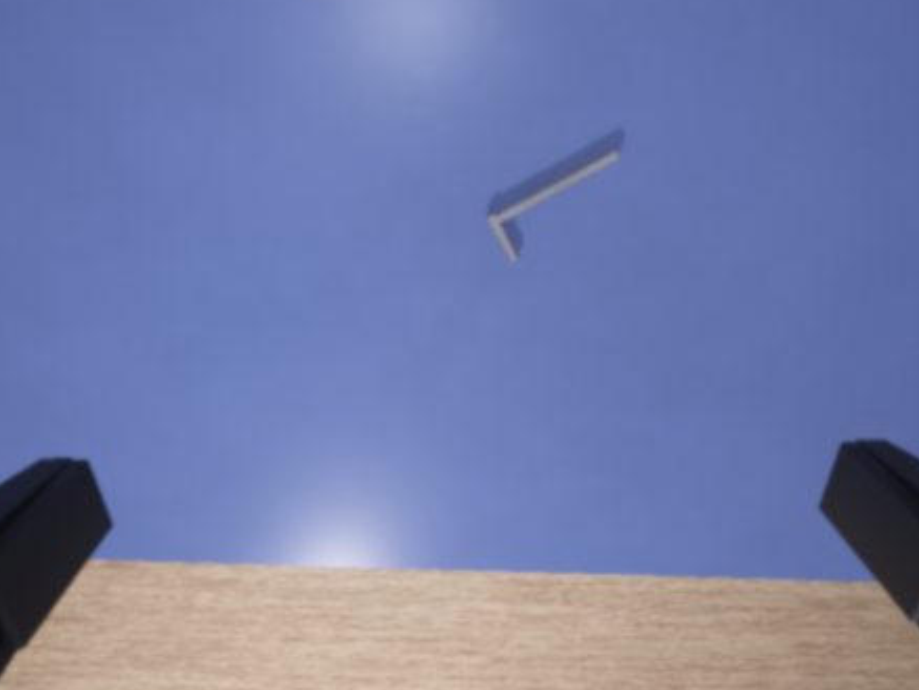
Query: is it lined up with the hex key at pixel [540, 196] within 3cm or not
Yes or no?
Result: No.
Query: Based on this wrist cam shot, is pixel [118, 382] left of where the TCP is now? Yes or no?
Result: Yes.
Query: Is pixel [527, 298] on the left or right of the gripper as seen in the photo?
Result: right
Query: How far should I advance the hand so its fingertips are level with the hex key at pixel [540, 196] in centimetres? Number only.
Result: 29.0
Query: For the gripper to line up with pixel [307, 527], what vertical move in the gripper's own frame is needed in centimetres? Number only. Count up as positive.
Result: -29.9
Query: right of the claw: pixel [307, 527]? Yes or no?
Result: No.
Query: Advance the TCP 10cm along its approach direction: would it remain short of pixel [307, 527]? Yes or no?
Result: Yes.
